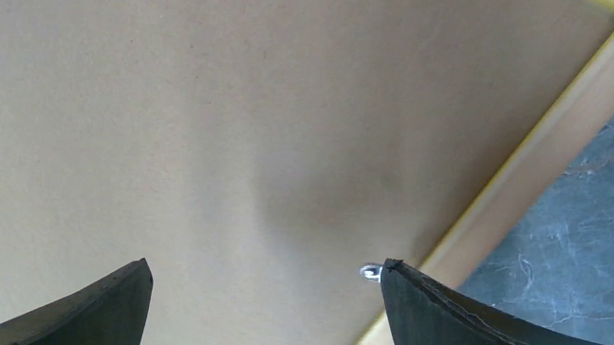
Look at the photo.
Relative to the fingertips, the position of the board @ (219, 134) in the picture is higher.
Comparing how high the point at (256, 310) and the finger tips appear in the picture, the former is lower.
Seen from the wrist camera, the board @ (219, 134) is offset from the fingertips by 1 in left.
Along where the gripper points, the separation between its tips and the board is 3 in.
